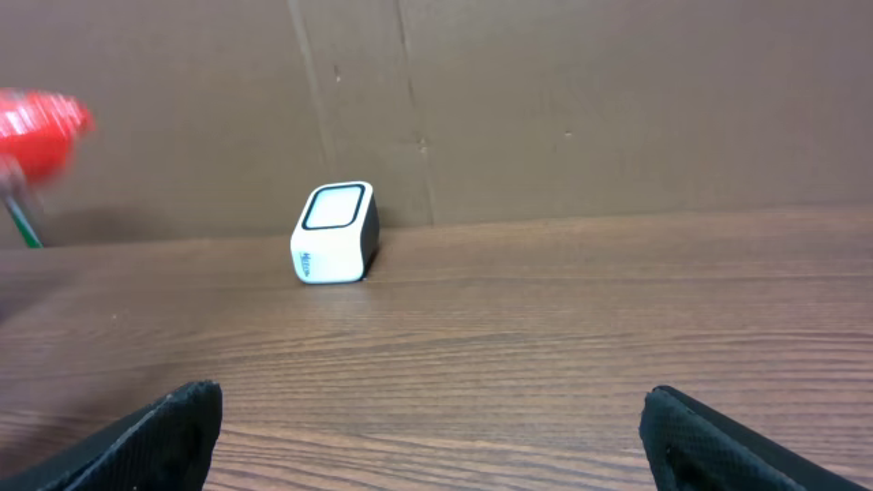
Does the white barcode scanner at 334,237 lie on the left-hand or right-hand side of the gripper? left
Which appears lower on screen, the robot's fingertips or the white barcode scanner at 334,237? the robot's fingertips
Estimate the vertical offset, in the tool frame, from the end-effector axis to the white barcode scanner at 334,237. down by 0.137 m
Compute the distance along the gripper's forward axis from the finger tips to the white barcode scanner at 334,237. ~0.399 m
